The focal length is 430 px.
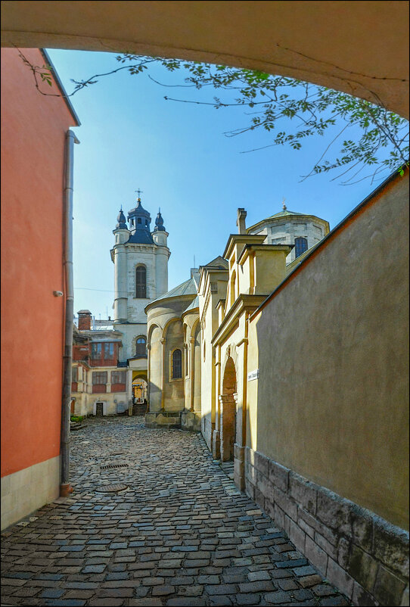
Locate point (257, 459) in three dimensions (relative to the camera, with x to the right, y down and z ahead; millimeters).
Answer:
(948, 2816, 7770)

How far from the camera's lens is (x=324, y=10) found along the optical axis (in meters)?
2.29

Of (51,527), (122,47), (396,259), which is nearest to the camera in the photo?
(122,47)

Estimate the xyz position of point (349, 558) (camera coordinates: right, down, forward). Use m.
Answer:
(1.26, 2.23, 3.77)

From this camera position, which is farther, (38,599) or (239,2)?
(38,599)

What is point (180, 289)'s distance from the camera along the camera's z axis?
29.1 m

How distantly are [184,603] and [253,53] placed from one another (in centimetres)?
449

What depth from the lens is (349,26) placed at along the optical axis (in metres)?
2.34

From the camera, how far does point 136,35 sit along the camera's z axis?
2.61 metres

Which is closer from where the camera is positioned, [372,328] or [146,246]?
[372,328]

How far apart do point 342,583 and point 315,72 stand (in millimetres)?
4153

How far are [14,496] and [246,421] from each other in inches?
186

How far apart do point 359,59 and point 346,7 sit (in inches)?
12.7

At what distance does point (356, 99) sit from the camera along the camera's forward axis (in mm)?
3326

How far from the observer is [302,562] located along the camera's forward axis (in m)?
4.75

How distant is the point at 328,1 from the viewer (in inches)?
88.0

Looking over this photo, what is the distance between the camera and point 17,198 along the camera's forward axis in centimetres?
550

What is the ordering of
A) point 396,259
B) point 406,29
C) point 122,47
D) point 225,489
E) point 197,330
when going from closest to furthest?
point 406,29 → point 122,47 → point 396,259 → point 225,489 → point 197,330

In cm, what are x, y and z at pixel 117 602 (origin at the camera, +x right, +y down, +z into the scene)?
(-80, 273, 395)

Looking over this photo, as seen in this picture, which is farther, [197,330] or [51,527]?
[197,330]

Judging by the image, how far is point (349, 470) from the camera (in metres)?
4.07

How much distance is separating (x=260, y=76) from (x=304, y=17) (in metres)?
0.95

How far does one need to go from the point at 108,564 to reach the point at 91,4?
5299 millimetres
